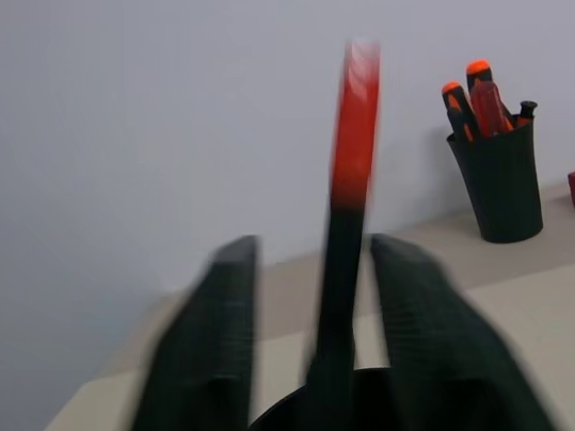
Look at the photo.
From where the picture was taken, the spot at pixel (224, 289) is about 7.9 cm away.
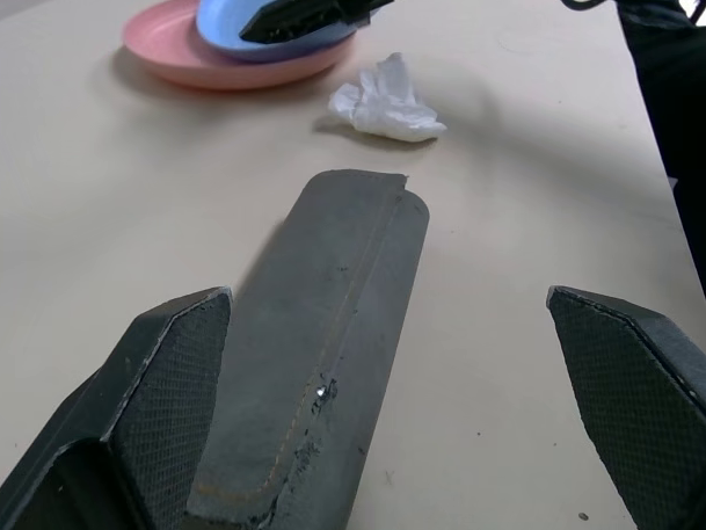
From where the picture was taken, the grey case near (327, 332) is about 15.5 cm away.
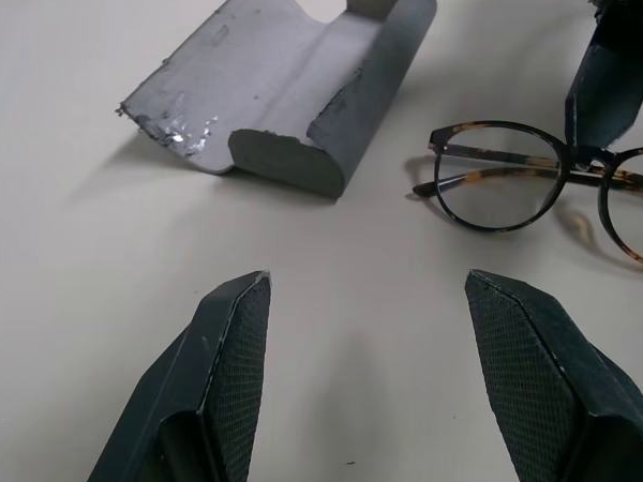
From where the picture was taken, the spot at pixel (287, 120) is about 23.7 cm away.
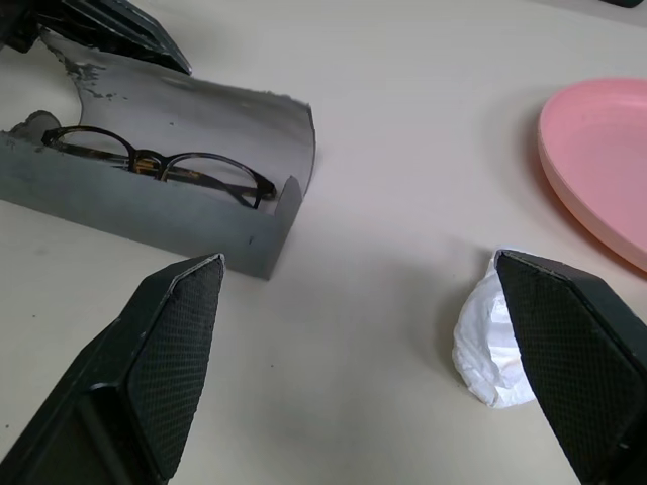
From where the picture was taken, the spot at pixel (469, 400) is about 17.9 cm away.
